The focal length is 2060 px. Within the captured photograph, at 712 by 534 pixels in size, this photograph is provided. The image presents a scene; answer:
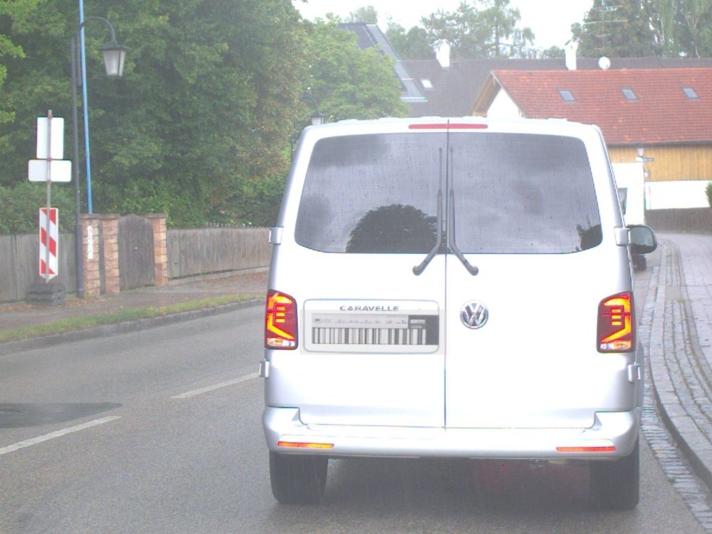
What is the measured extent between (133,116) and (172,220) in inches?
90.2

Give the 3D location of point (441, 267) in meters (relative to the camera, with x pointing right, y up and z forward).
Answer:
(0.40, 0.00, 9.59)

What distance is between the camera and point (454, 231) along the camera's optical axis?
376 inches

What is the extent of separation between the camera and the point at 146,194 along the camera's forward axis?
40362 mm

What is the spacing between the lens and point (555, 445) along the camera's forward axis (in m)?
9.44

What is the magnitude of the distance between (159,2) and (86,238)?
7.10 metres

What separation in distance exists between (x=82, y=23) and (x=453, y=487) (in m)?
30.0

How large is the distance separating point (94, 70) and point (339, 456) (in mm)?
30510

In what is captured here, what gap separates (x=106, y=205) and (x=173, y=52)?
141 inches

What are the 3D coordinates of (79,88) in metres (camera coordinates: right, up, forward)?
(-5.16, 3.30, 38.31)

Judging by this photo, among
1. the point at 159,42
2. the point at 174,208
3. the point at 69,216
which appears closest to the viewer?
the point at 69,216

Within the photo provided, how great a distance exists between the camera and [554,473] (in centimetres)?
952

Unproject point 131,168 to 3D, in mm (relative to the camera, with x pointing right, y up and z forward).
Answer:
(-4264, 1871, 39158)

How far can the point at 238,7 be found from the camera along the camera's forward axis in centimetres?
4205

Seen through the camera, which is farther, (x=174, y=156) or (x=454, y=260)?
(x=174, y=156)

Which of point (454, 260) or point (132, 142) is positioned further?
point (132, 142)

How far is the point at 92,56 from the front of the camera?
39.1 m

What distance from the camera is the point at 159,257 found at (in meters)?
39.5

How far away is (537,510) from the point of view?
951 centimetres

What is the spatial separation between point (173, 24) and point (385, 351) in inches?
1159

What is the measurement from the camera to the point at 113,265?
3566 centimetres

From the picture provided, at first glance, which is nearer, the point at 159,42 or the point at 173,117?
the point at 159,42

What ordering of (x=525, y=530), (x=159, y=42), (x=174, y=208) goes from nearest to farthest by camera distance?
(x=525, y=530) < (x=159, y=42) < (x=174, y=208)
